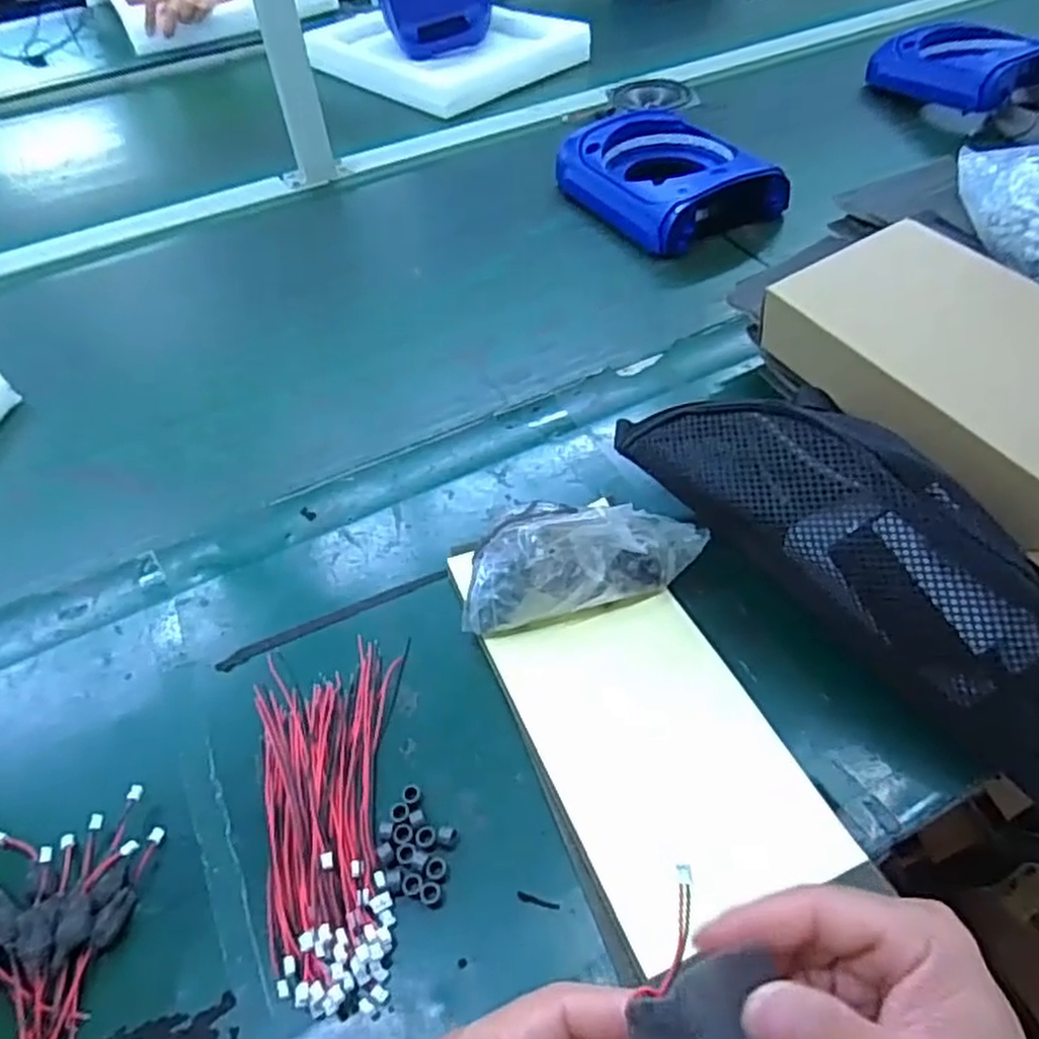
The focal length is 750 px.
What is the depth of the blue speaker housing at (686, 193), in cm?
83.1
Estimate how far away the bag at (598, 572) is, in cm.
47.4
